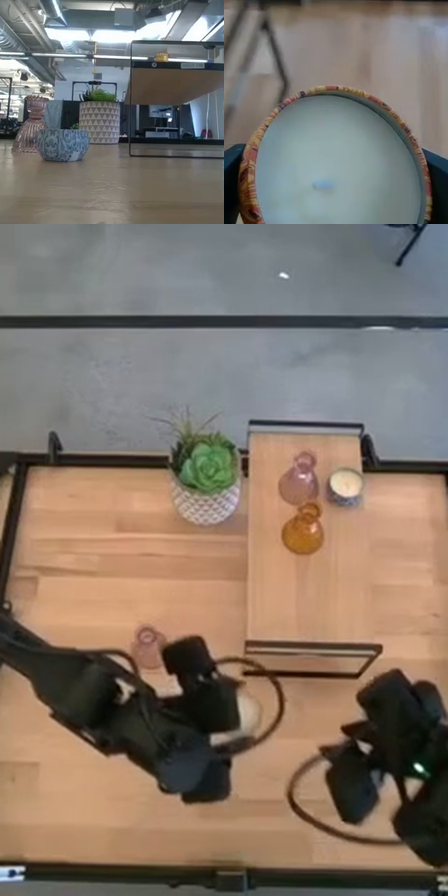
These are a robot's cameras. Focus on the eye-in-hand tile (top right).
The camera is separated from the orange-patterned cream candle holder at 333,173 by 8 cm.
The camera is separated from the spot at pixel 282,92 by 42 cm.
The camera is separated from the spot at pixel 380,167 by 8 cm.
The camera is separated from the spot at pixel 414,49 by 47 cm.
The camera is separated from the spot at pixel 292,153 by 8 cm.
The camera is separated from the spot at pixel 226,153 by 9 cm.
